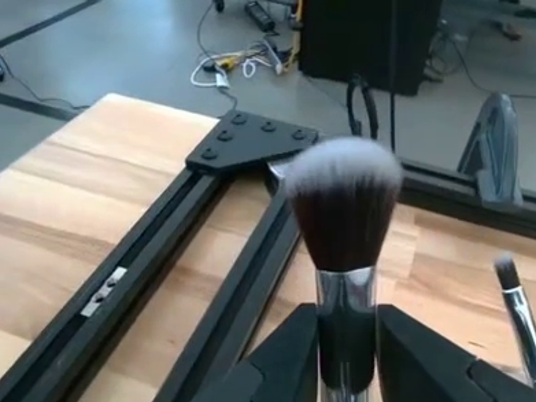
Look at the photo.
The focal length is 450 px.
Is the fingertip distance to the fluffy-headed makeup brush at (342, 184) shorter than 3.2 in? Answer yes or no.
Yes

